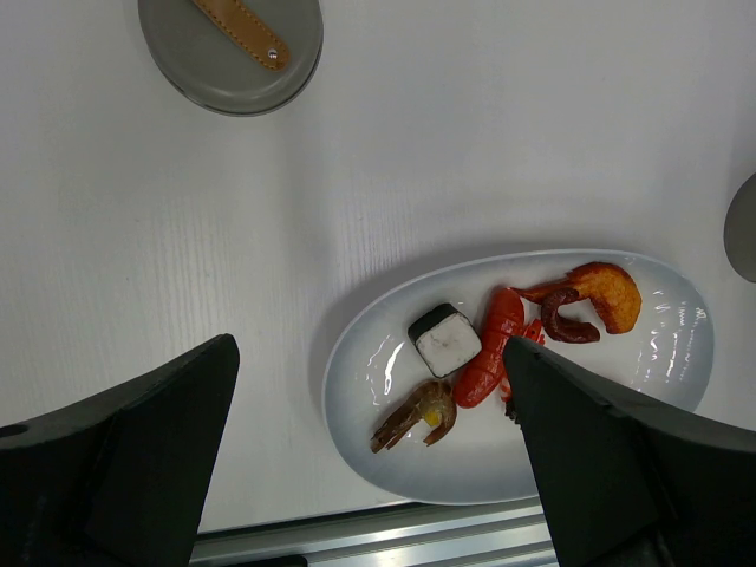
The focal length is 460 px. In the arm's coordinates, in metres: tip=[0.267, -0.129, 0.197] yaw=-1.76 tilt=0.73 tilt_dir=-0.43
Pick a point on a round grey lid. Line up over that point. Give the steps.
Round grey lid: pixel (206, 65)
Spot straight below the gripper: (322, 272)
Gap right in the image ≈ -0.071 m
Gap up in the image ≈ 0.129 m
Image right, in the arm's axes = (cos(yaw), sin(yaw)) = (cos(-1.76), sin(-1.76)) = (-0.188, -0.982)
Image up, in the arm's axes = (-sin(yaw), cos(yaw)) = (0.982, -0.188)
Move = gap right × image right + gap up × image up = -0.071 × (-0.188, -0.982) + 0.129 × (0.982, -0.188) = (0.140, 0.045) m
Target = tip + move = (0.267, -0.129) + (0.140, 0.045) = (0.407, -0.084) m
Distance to move = √(0.140² + 0.045²) = 0.147 m
Lined up before moving (within 0.02 m)? 0.147 ≥ 0.02, so no
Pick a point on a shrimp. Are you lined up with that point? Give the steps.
Shrimp: pixel (431, 404)
Spot straight below the gripper: (322, 272)
Gap right in the image ≈ 0.079 m
Gap up in the image ≈ -0.100 m
Image right, in the arm's axes = (cos(yaw), sin(yaw)) = (cos(-1.76), sin(-1.76)) = (-0.188, -0.982)
Image up, in the arm's axes = (-sin(yaw), cos(yaw)) = (0.982, -0.188)
Move = gap right × image right + gap up × image up = 0.079 × (-0.188, -0.982) + (-0.100) × (0.982, -0.188) = (-0.113, -0.059) m
Target = tip + move = (0.267, -0.129) + (-0.113, -0.059) = (0.154, -0.188) m
Distance to move = √((-0.113)² + (-0.059)²) = 0.127 m
Lined up (within 0.02 m)? 0.127 ≥ 0.02, so no
